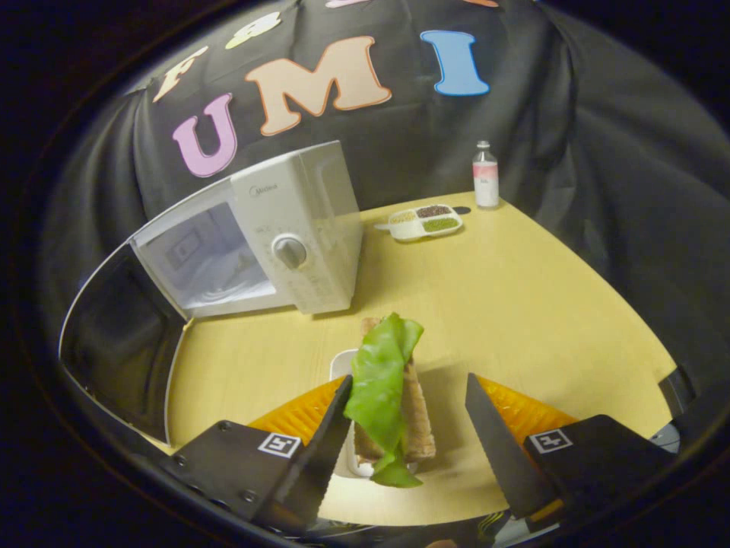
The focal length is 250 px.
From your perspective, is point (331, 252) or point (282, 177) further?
point (331, 252)

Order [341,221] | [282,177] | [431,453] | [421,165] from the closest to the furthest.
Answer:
1. [431,453]
2. [282,177]
3. [341,221]
4. [421,165]

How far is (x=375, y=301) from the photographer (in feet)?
1.188

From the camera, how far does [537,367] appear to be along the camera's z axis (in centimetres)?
19.5

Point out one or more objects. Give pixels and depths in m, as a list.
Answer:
- divided white snack tray (425, 221): 0.515 m
- light wooden table (530, 304): 0.268 m
- lettuce sandwich (387, 395): 0.112 m
- bottle (485, 175): 0.457 m

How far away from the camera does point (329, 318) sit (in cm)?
35.9

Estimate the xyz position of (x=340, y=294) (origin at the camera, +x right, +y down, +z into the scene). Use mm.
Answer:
(-34, 32, 329)

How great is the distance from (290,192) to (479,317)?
28.0 cm

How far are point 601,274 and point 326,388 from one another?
0.991 m

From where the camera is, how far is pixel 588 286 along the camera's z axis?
25.0 cm

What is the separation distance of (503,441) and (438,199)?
0.663 metres

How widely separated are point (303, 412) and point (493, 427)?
0.090 meters

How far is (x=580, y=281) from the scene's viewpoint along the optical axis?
264 millimetres

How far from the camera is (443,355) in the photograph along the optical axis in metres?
0.253

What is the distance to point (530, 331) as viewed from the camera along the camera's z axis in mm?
236

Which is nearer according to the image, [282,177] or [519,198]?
[282,177]

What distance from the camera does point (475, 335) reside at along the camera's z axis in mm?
262

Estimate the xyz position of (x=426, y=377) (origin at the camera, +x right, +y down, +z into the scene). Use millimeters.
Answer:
(63, 128, 236)
